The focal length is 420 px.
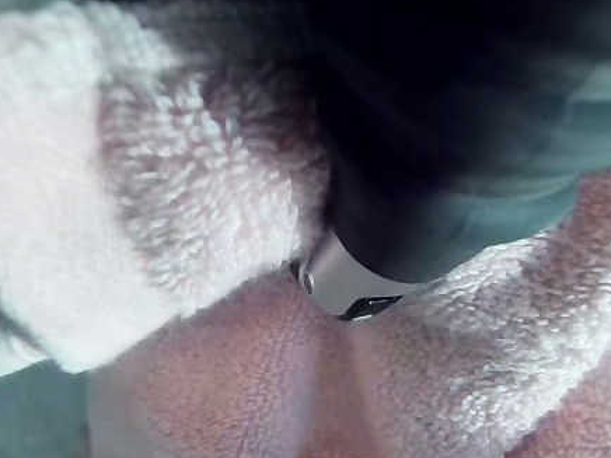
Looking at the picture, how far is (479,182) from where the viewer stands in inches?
2.45

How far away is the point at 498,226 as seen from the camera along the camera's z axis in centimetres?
6.9

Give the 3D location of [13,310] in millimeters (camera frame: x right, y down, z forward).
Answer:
(-58, 16, 89)

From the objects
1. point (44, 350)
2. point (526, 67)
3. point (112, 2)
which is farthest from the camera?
point (44, 350)

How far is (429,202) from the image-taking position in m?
0.07

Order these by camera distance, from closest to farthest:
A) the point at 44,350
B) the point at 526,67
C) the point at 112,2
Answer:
the point at 526,67 < the point at 112,2 < the point at 44,350

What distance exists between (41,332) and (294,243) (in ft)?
0.18

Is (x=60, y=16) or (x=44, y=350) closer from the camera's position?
(x=60, y=16)

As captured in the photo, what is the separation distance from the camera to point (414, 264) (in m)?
0.07

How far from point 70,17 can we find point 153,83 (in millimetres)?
14

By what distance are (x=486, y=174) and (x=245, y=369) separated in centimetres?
7.7

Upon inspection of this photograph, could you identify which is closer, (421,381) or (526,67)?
(526,67)

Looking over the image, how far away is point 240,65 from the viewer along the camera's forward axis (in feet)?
0.25

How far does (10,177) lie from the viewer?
7.7cm

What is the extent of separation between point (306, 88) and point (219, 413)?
3.27 inches

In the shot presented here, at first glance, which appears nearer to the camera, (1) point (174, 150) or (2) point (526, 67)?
(2) point (526, 67)

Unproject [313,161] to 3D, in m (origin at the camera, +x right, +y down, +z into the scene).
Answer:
(0.002, -0.013, 0.079)

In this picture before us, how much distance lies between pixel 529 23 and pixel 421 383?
0.07 metres

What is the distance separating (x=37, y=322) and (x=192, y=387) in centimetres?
4.0

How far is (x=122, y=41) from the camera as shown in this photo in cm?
7.1

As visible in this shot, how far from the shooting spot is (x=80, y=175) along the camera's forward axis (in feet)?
0.26

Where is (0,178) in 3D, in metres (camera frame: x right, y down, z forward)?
(-0.052, -0.009, 0.077)

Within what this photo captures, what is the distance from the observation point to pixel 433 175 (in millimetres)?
63
